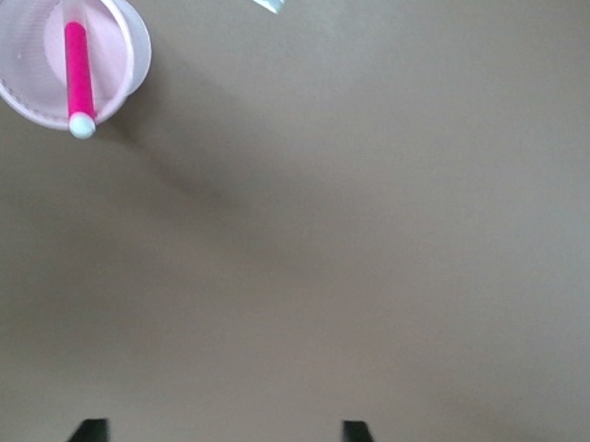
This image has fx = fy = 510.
Using the camera on my hand, how far up or down is the pink marker from where I point? Give it in millimetres.
=> 161 millimeters up
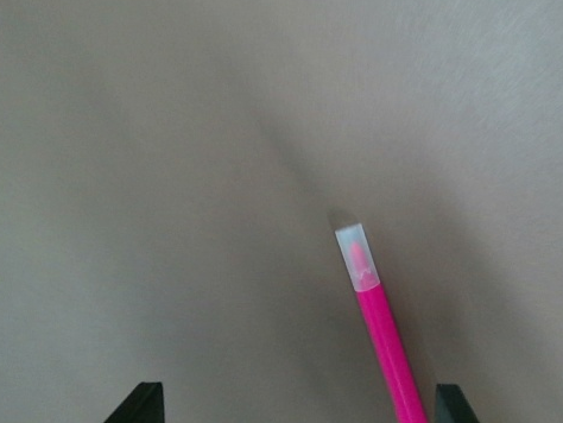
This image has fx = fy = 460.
Using the camera on my hand, how far up or down is the pink marker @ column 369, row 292 from where I point? Give it in millimetres.
=> 13 millimeters up
